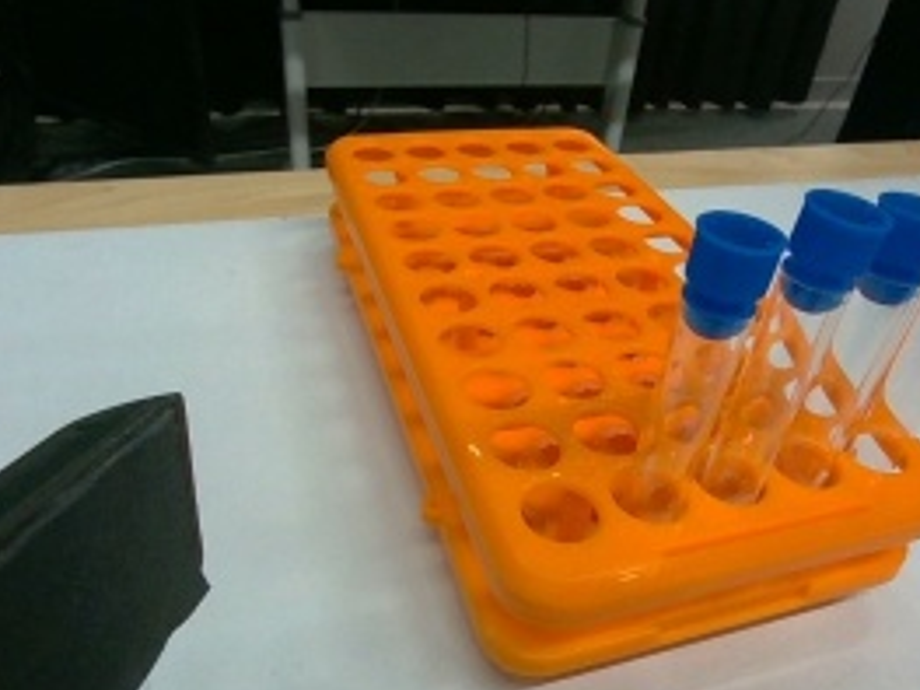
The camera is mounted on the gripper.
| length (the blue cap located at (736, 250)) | 2 cm |
